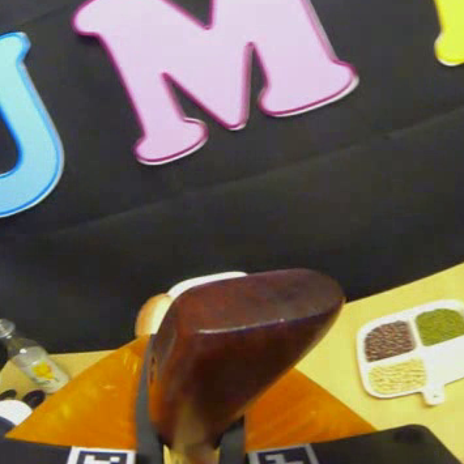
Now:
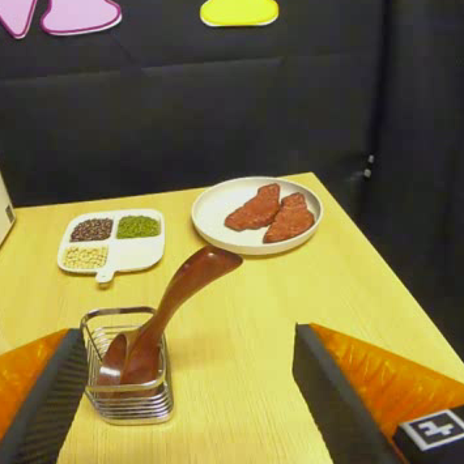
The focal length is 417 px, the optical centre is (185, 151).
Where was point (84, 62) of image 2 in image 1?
[319, 141]
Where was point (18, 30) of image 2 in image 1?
[234, 120]
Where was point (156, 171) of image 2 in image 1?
[424, 244]
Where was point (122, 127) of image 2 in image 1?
[385, 205]
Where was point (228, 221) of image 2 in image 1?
out of view
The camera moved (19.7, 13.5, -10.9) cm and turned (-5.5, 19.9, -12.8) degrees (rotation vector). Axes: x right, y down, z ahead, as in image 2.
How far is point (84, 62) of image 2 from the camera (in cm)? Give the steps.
In image 1: (319, 141)
Lens distortion: too large to triangulate
Depth ≈ 75.1 cm
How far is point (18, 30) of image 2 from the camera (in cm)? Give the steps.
In image 1: (234, 120)
Lens distortion: too large to triangulate
Depth ≈ 70.4 cm
